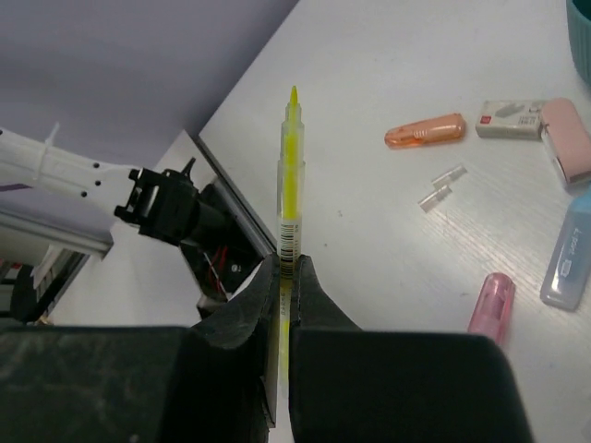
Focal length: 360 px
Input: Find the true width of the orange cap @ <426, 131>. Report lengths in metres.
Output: Roughly 0.027m
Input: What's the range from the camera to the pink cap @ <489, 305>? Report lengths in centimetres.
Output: Roughly 28.8cm
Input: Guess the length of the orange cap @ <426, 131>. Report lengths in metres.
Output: Roughly 0.085m
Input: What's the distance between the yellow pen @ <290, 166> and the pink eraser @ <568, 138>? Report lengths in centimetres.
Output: Roughly 25.7cm
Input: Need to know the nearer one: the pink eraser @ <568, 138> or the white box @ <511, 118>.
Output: The pink eraser
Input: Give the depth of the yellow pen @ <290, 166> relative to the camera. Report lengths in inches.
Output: Roughly 5.0in
